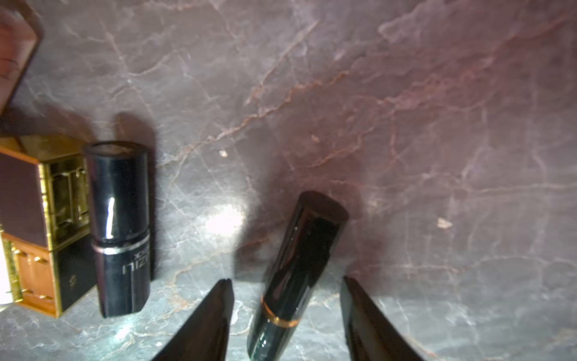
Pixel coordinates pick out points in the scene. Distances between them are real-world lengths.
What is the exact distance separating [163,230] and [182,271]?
2.4cm

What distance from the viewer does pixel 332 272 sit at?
0.097m

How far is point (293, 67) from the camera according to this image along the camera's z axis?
0.073 metres

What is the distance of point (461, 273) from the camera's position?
0.295ft

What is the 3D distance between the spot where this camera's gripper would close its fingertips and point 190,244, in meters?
0.052

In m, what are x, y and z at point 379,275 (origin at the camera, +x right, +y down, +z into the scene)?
(0.045, 0.043, 0.095)

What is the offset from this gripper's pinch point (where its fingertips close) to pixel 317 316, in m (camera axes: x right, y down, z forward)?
(0.017, 0.018, 0.011)

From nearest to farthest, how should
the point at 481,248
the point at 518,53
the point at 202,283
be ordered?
the point at 518,53, the point at 481,248, the point at 202,283

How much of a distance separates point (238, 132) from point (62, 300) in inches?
4.45

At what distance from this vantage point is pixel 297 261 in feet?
0.249

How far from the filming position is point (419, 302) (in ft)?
0.318

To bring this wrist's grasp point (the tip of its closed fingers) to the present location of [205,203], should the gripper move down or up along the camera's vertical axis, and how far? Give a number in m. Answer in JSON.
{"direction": "up", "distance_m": 0.039}

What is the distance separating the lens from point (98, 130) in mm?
89

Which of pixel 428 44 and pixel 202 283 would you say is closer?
pixel 428 44

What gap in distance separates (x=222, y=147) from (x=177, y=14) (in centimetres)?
4.6

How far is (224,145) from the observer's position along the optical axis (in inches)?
3.33

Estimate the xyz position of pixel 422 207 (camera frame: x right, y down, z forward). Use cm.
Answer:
(5.7, 1.2, 8.3)

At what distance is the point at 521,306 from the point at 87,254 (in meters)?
0.207

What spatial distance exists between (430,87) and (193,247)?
119 mm

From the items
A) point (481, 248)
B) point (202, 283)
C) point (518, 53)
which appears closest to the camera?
point (518, 53)

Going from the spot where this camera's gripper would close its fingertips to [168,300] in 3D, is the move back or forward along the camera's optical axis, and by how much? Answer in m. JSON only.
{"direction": "forward", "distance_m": 0.020}

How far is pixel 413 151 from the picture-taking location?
0.253 feet

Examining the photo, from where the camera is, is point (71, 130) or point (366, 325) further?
point (71, 130)

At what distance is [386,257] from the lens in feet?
0.301

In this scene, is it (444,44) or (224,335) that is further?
(224,335)

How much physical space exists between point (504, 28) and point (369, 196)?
65 mm

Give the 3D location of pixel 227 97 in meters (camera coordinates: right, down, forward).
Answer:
(-0.022, -0.029, 0.079)
